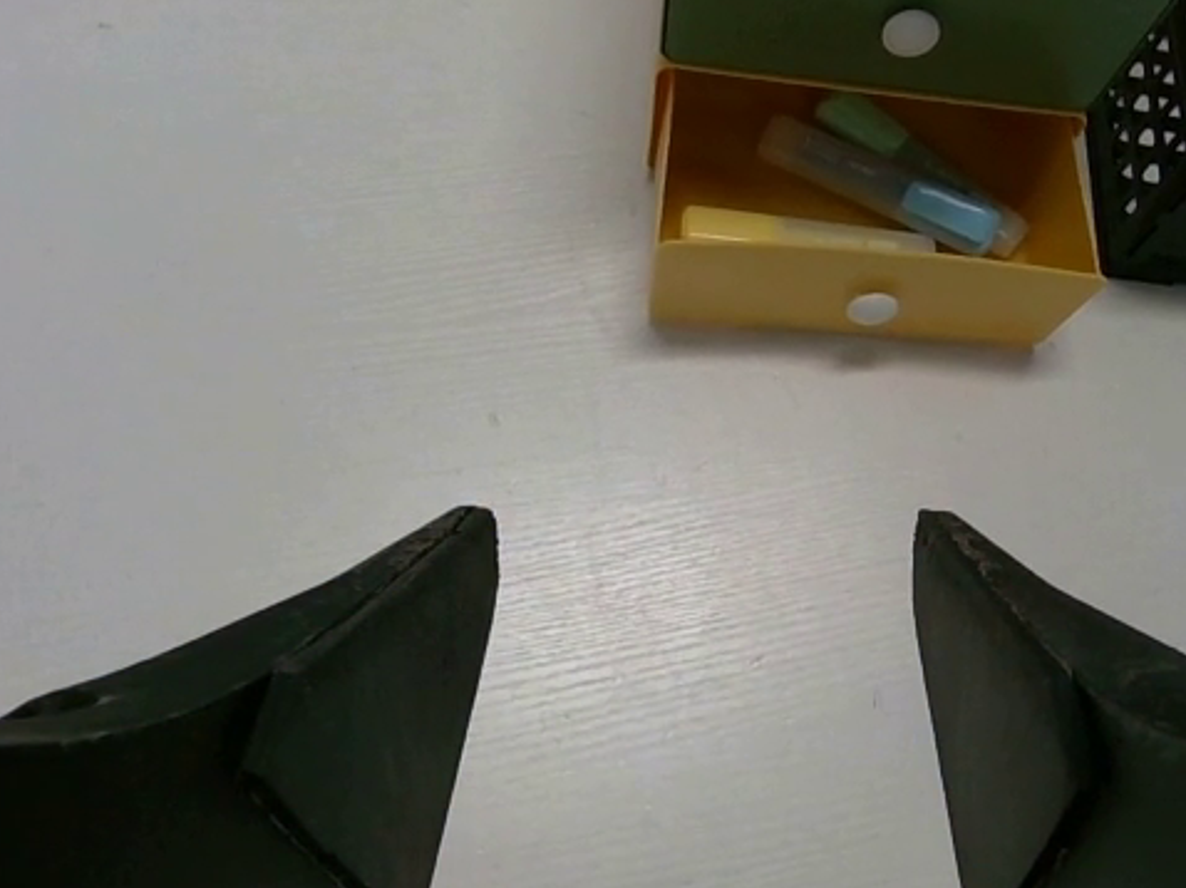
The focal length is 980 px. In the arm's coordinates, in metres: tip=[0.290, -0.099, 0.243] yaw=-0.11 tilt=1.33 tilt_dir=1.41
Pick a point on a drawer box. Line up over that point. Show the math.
Drawer box: at (780, 1)
Spot straight below the gripper: (613, 736)
Error right in the image ~ 0.040 m
Error up in the image ~ 0.248 m
Image right, in the arm's axes = (cos(yaw), sin(yaw)) = (cos(-0.11), sin(-0.11)) = (0.994, -0.110)
Image up, in the arm's axes = (-sin(yaw), cos(yaw)) = (0.110, 0.994)
Move = error right * image right + error up * image up = 0.040 * (0.994, -0.110) + 0.248 * (0.110, 0.994) = (0.067, 0.242) m
New position = tip + move = (0.290, -0.099) + (0.067, 0.242) = (0.357, 0.143) m
Length of the move = sqrt(0.067**2 + 0.242**2) = 0.251 m
Lined up before moving (within 0.02 m)? 0.251 >= 0.02, so no
